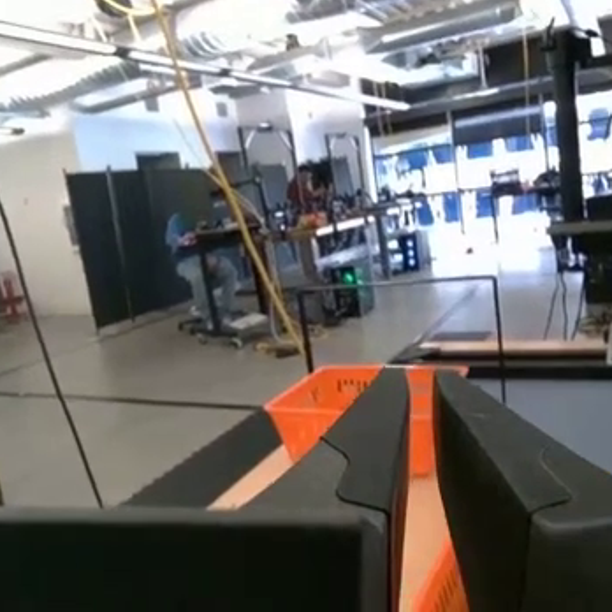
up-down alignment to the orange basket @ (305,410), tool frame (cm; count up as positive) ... -19.8
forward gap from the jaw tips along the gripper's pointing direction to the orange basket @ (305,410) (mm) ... 328
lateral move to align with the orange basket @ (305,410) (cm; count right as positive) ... -6.0
